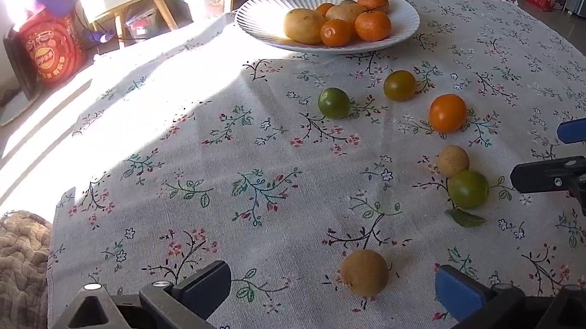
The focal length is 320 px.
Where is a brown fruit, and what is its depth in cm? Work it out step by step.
Pixel: (364, 272)
Edge pixels: (349, 286), (383, 257)
Apparent size = √((383 - 349)² + (286 - 257)²) = 45 px
Actual size ≈ 2.5 cm
Depth = focal length · actual size / apparent size = 320 · 2.5 / 45 = 17.8 cm
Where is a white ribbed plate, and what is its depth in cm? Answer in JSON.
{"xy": [265, 24], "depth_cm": 32.6}
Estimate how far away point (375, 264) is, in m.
0.170
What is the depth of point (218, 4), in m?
1.019
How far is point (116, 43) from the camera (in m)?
0.943
